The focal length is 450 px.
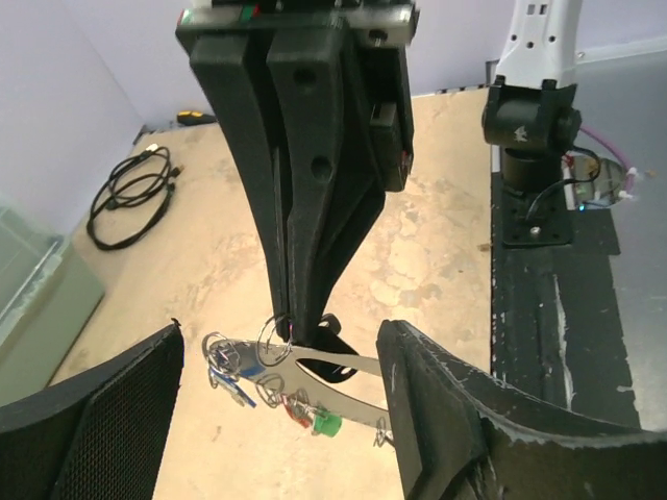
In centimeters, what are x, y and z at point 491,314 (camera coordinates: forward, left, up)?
(47.3, -16.4, -6.7)

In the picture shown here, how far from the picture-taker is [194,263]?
2.117ft

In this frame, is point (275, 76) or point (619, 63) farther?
point (619, 63)

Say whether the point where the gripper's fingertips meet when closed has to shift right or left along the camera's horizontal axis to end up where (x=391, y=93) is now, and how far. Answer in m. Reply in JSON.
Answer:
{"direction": "right", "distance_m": 0.037}

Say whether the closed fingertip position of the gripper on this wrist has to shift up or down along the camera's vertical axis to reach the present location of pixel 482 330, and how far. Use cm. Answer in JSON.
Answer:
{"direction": "down", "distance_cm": 5.7}

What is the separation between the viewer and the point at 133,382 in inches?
3.71

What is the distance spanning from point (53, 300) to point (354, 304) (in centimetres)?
39.0

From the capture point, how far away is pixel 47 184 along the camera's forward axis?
77.3 centimetres

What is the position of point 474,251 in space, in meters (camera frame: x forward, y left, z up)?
(0.528, -0.163, -0.002)

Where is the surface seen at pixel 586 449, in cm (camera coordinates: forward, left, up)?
(4.4, -2.4, -1.9)

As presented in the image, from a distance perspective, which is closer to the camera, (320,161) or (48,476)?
(48,476)

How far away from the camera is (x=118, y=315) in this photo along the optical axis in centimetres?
62.0

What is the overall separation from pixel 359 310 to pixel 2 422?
462mm

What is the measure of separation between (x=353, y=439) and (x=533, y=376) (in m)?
0.18

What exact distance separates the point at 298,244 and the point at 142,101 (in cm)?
94.9

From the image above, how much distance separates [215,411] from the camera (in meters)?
0.48

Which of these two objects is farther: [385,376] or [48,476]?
[385,376]

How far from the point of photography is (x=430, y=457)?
0.303 ft

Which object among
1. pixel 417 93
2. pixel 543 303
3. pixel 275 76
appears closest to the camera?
pixel 275 76

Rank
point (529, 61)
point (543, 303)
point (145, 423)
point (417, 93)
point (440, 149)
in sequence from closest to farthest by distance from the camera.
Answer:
point (145, 423), point (529, 61), point (543, 303), point (440, 149), point (417, 93)

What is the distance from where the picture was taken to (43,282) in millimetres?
532

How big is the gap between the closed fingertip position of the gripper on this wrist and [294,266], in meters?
0.03

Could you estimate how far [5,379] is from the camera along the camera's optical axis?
0.51 m

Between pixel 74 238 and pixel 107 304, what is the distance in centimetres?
21.6

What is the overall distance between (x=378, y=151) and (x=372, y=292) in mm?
357

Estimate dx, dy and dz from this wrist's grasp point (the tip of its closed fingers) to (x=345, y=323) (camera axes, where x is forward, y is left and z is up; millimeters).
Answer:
(364, -28, -58)

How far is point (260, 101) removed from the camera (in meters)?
0.15
